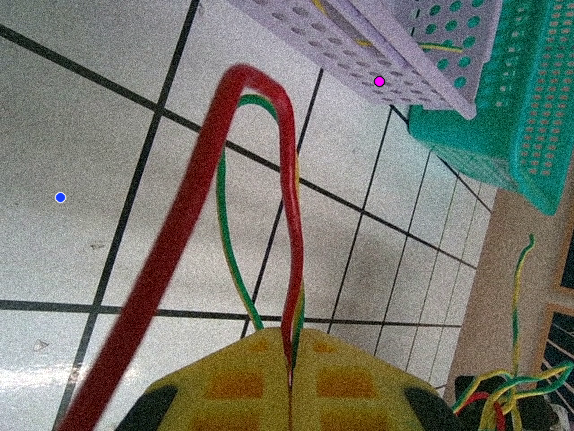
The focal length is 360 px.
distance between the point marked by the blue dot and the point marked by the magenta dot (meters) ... 0.20
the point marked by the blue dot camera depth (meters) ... 0.15
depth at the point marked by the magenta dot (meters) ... 0.24
